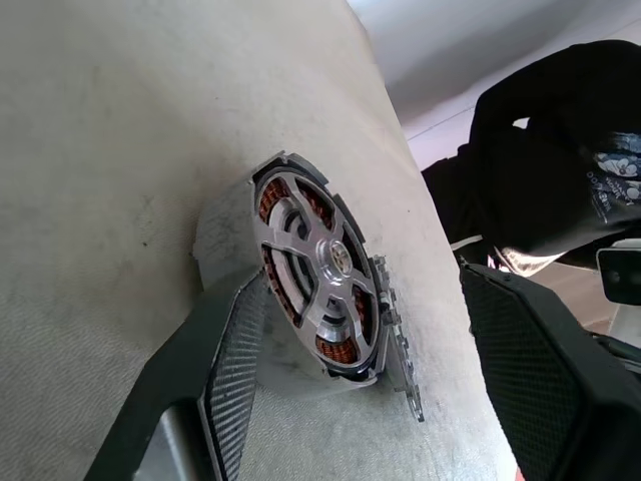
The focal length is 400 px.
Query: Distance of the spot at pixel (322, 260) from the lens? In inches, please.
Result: 5.5 in
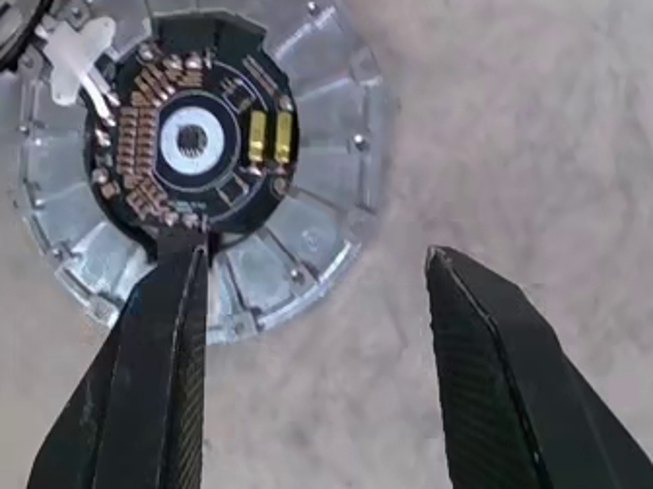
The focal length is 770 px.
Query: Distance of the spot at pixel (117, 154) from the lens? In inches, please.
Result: 7.5 in
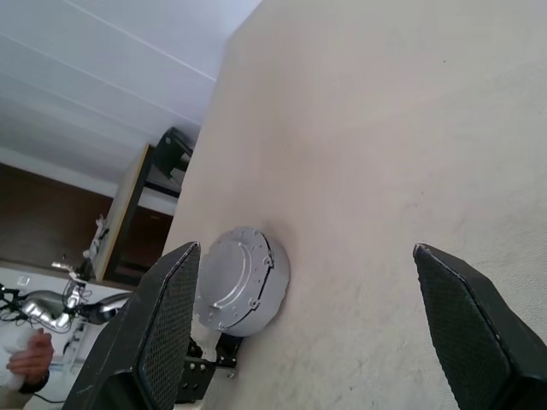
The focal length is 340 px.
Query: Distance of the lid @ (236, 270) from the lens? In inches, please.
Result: 11.6 in
